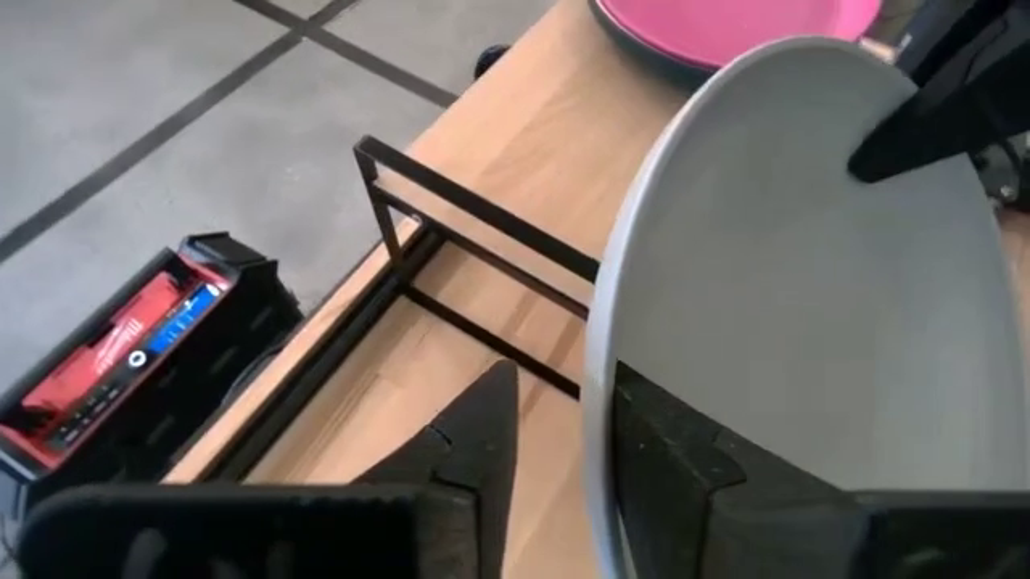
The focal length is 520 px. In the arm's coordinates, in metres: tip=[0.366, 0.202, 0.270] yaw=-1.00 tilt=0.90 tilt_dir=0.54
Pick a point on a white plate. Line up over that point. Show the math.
White plate: at (802, 296)
Where the gripper would land: (519, 542)
Error right in the image ≈ 0.081 m
Error up in the image ≈ 0.044 m
Image right, in the arm's axes = (cos(yaw), sin(yaw)) = (cos(-1.00), sin(-1.00)) = (0.540, -0.841)
Image up, in the arm's axes = (-sin(yaw), cos(yaw)) = (0.841, 0.540)
Move = error right * image right + error up * image up = 0.081 * (0.540, -0.841) + 0.044 * (0.841, 0.540) = (0.081, -0.044) m
New position = tip + move = (0.366, 0.202) + (0.081, -0.044) = (0.447, 0.158) m
Distance to move = sqrt(0.081^2 + (-0.044)^2) = 0.092 m
Lined up already (within 0.02 m)? 0.092 >= 0.02, so no
